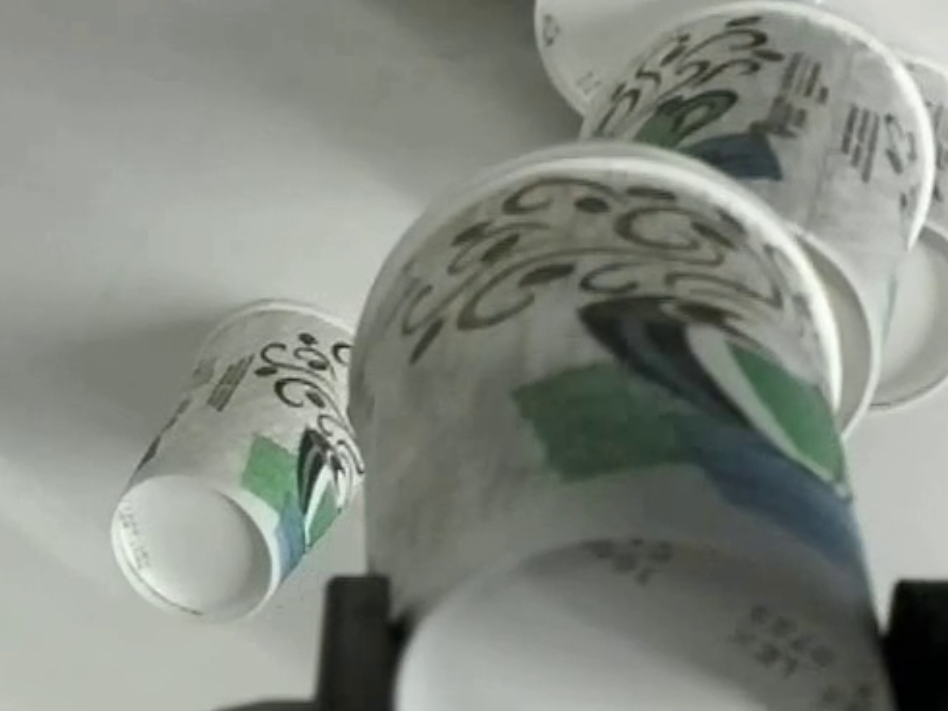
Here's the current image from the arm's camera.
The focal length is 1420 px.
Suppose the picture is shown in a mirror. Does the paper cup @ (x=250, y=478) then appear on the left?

No

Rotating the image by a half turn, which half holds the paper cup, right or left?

Right

